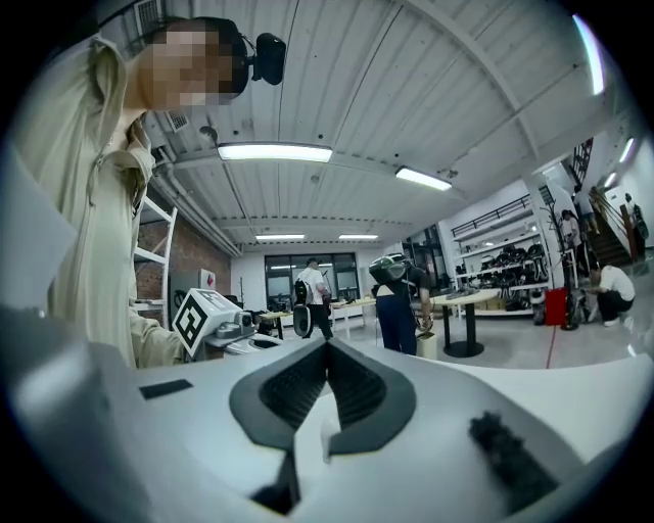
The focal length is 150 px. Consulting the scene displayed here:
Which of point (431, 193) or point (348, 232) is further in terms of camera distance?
point (348, 232)

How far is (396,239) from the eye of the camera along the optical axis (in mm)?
5146

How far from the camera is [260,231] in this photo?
12.715 feet

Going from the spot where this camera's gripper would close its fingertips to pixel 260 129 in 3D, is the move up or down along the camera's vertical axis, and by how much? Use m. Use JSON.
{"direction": "up", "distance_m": 1.558}

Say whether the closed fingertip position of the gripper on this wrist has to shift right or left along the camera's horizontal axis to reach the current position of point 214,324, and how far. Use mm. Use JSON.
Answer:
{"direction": "left", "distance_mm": 143}

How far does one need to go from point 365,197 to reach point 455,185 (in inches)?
80.76

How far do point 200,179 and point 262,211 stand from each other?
142.9cm

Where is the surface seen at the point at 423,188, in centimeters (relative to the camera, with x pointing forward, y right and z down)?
(279.4, 200.9, -151.6)

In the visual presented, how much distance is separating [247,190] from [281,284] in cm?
286.2

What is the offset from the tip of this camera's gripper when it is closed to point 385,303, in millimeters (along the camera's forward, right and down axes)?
(1226, 529, 346)

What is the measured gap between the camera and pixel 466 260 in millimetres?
2906

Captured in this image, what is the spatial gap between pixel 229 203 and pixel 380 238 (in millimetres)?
4328

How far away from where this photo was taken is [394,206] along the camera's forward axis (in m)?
3.508

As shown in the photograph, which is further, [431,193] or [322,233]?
[322,233]

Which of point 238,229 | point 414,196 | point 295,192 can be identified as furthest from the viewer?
point 238,229

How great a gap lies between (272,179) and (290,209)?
39.90 inches

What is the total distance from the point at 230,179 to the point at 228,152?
99.1 centimetres

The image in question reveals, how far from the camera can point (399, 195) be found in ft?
9.967

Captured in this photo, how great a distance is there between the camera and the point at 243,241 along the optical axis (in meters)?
4.298

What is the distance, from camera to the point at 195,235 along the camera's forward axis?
254.6 centimetres

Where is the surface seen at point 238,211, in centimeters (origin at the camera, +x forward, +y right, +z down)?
(298.4, -193.5, -104.1)

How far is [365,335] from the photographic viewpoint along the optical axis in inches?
122.69

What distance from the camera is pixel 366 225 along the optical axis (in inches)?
165.02

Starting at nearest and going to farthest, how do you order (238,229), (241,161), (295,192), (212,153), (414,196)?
1. (212,153)
2. (241,161)
3. (295,192)
4. (414,196)
5. (238,229)

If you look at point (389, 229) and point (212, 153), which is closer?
point (212, 153)

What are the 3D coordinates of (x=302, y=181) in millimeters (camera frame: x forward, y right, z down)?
(2420, -428, -1330)

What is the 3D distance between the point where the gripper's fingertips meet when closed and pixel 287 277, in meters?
4.636
